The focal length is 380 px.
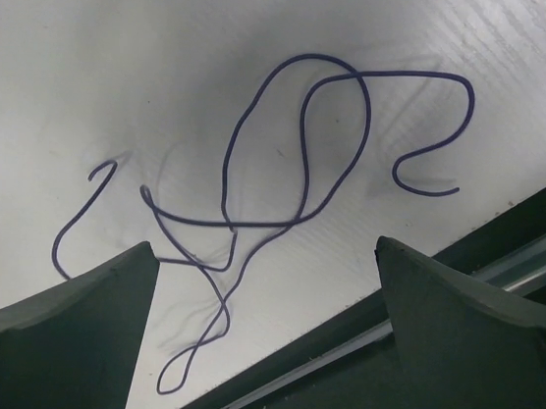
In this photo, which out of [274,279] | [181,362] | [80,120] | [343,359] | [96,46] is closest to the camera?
[96,46]

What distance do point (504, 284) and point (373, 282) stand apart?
2.43 inches

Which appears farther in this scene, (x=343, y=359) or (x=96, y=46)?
(x=343, y=359)

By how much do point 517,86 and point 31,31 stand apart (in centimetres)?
18.6

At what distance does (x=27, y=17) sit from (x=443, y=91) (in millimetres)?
162

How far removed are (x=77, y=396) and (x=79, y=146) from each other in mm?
125

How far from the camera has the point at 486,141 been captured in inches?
5.84

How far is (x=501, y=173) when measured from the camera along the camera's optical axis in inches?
6.10

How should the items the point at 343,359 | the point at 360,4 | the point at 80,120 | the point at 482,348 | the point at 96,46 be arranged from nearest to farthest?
the point at 482,348 < the point at 360,4 < the point at 96,46 < the point at 80,120 < the point at 343,359

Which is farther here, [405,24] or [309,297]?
[309,297]

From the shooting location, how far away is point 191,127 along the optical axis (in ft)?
0.538

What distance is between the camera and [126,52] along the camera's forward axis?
0.489 ft

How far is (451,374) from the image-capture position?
0.299 ft

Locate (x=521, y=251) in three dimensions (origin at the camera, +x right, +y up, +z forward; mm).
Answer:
(117, -22, 180)

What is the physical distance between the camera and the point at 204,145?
168mm

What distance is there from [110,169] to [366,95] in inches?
4.81

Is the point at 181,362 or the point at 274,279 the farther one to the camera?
the point at 181,362

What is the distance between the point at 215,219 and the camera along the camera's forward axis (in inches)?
7.50

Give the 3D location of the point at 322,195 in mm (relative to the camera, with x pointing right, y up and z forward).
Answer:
(22, 4, 173)

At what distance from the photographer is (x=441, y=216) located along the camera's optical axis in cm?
17.0

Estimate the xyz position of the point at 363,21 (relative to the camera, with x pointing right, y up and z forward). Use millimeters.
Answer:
(31, 63, 131)

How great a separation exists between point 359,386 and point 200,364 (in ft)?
0.356

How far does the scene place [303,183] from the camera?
6.75 inches
